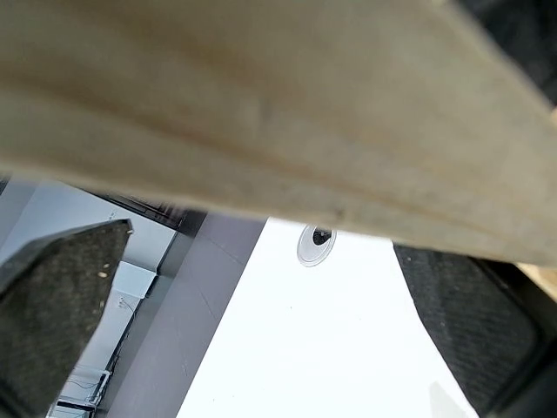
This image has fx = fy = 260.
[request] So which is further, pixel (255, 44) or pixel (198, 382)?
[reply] pixel (198, 382)
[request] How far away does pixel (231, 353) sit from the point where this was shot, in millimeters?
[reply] 375
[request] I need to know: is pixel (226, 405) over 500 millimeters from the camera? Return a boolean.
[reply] False
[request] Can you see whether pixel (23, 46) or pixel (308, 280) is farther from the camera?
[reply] pixel (308, 280)
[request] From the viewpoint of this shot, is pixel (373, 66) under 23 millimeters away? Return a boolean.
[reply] False
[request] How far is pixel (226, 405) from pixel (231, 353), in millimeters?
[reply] 63
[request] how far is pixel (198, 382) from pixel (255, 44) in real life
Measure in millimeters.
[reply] 490
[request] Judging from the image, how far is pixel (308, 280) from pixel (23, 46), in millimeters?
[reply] 296
